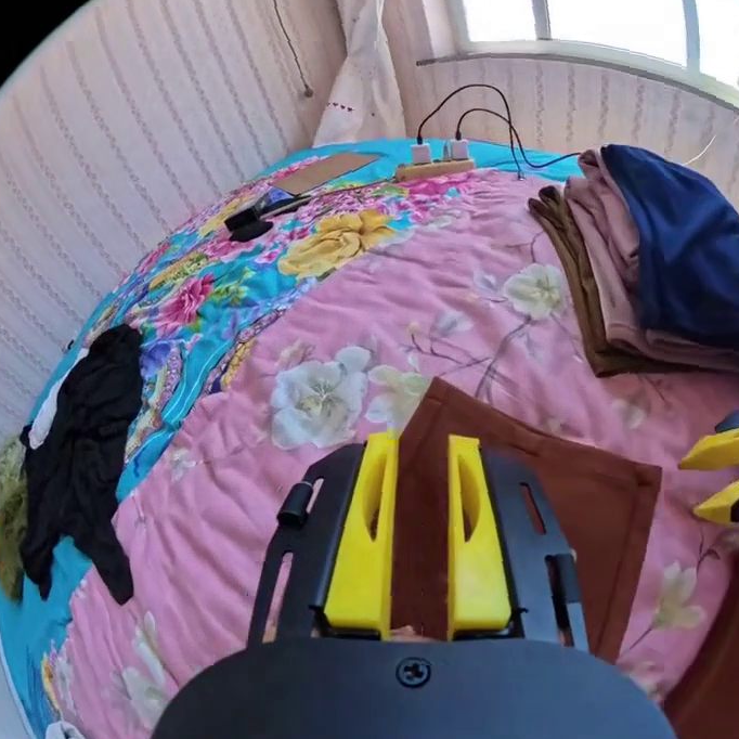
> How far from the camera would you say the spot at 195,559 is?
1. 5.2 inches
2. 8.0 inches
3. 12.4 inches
2
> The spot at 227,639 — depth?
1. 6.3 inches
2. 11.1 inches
1
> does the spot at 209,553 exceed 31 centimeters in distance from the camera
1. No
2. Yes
1
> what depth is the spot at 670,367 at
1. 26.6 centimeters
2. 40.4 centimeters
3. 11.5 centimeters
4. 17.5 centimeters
4
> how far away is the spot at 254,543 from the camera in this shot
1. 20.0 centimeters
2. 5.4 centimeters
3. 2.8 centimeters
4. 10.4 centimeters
1
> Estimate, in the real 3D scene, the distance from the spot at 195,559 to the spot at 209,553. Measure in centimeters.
1.7 centimeters.
